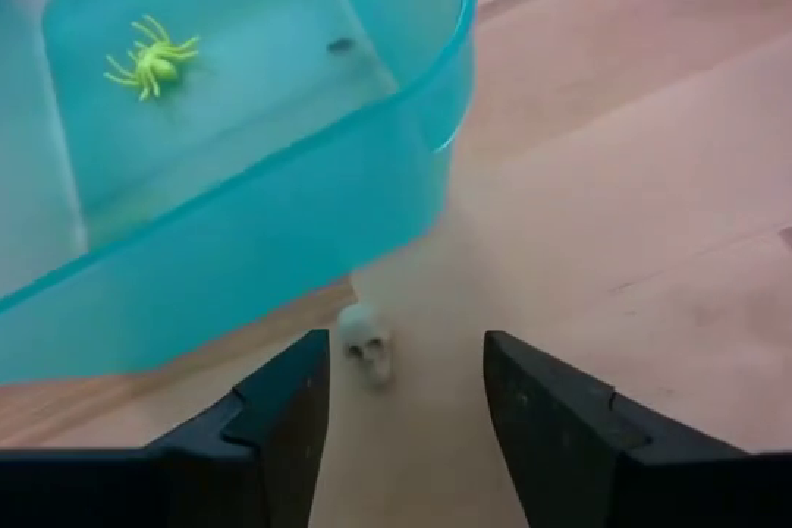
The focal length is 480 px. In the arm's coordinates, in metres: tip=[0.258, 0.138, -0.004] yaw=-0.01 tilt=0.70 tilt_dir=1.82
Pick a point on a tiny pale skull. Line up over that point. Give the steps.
Tiny pale skull: at (364, 345)
Where the gripper would land: (413, 356)
Error right in the picture ≈ -0.012 m
Error up in the picture ≈ 0.003 m
Picture right, in the arm's axes = (cos(yaw), sin(yaw)) = (cos(-0.01), sin(-0.01)) = (1.000, -0.010)
Picture up, in the arm's axes = (-sin(yaw), cos(yaw)) = (0.010, 1.000)
Move = error right × picture right + error up × picture up = -0.012 × (1.000, -0.010) + 0.003 × (0.010, 1.000) = (-0.012, 0.003) m
Goal = tip + move = (0.258, 0.138) + (-0.012, 0.003) = (0.246, 0.141) m
Length of the move = √((-0.012)² + 0.003²) = 0.012 m
Already lined up (within 0.02 m)? 0.012 < 0.02, so yes
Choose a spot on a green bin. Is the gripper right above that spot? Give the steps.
Green bin: at (231, 250)
Where the gripper would land: (413, 356)
Error right in the picture ≈ -0.026 m
Error up in the picture ≈ 0.013 m
Picture right, in the arm's axes = (cos(yaw), sin(yaw)) = (cos(-0.01), sin(-0.01)) = (1.000, -0.010)
Picture up, in the arm's axes = (-sin(yaw), cos(yaw)) = (0.010, 1.000)
Move = error right × picture right + error up × picture up = -0.026 × (1.000, -0.010) + 0.013 × (0.010, 1.000) = (-0.026, 0.013) m
Goal = tip + move = (0.258, 0.138) + (-0.026, 0.013) = (0.232, 0.151) m
Length of the move = √((-0.026)² + 0.013²) = 0.029 m
Lined up (within 0.02 m)? 0.029 ≥ 0.02, so no
